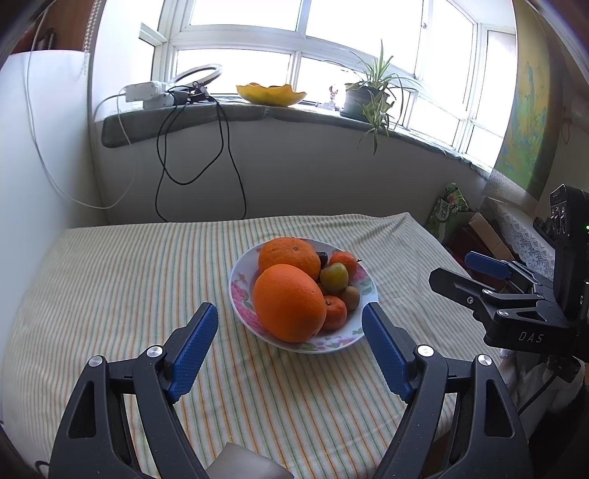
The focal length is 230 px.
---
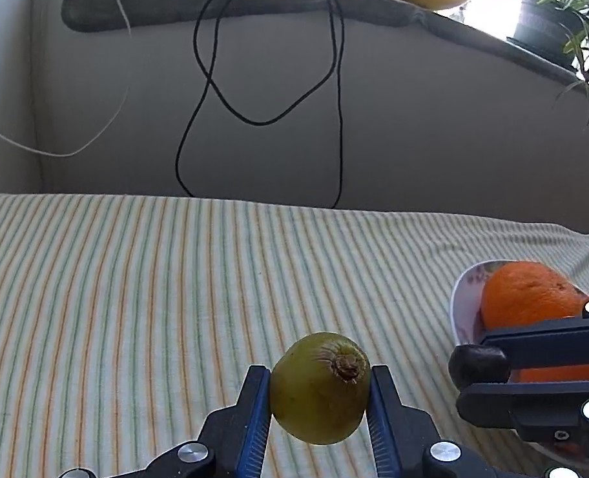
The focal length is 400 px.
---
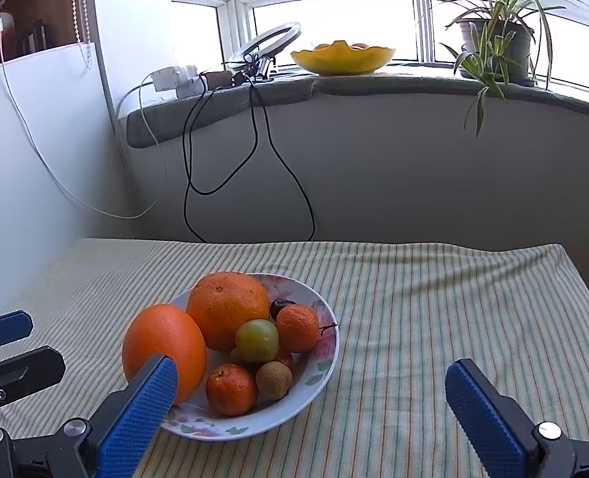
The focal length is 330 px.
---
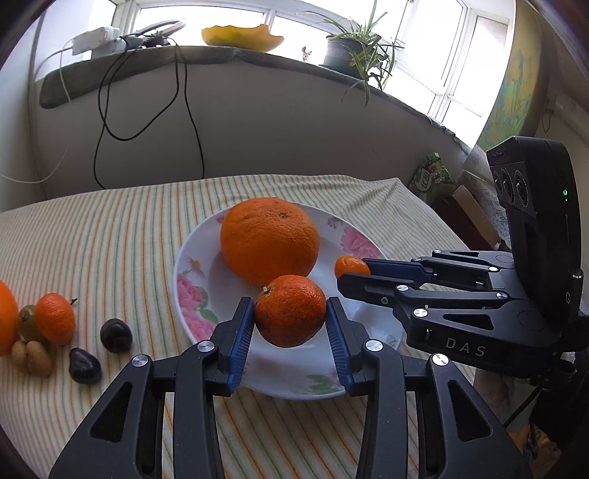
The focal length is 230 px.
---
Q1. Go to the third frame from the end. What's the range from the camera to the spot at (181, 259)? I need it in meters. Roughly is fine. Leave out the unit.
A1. 0.26

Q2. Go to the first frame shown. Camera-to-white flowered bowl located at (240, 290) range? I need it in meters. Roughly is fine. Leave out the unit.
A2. 0.24

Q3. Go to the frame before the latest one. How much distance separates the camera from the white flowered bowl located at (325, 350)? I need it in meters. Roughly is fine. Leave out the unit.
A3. 0.23

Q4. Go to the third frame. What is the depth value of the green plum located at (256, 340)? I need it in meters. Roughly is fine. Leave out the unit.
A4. 0.22

